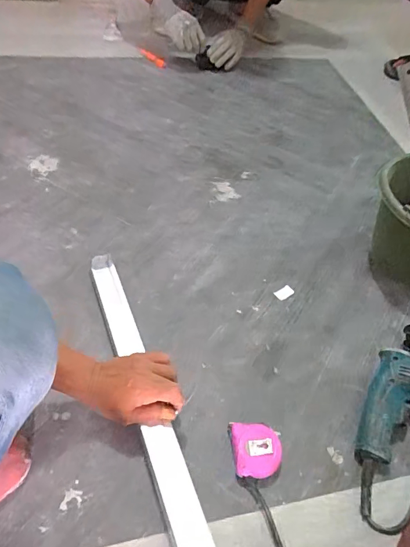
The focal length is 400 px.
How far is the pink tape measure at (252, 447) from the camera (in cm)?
55.6
